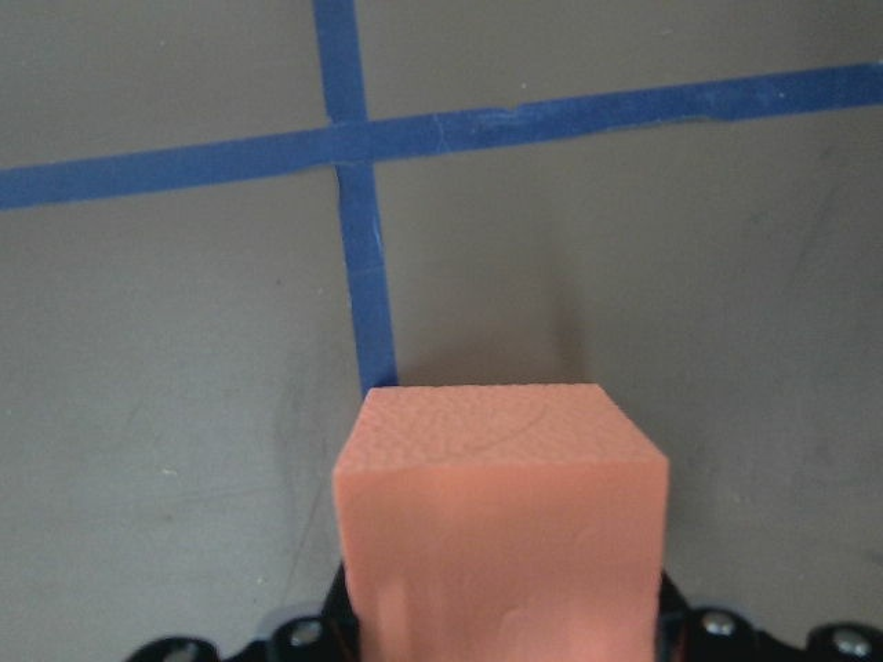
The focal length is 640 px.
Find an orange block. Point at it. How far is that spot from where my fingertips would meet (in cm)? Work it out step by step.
Where the fingertips would meet: at (491, 564), depth ≈ 16.0 cm
Orange block: at (501, 509), depth ≈ 10.8 cm
Forward = object depth − fingertip depth = 10.8 − 16.0 = -5.2 cm
Right of the fingertips ≈ -0.2 cm
Down from the fingertips ≈ -2.8 cm
Total distance = √(forward² + right² + down²) = √((-5.2)² + (-0.2)² + (-2.8)²) = 5.9 cm
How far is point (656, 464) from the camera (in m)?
0.109
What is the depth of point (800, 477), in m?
0.170
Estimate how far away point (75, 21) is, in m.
0.157
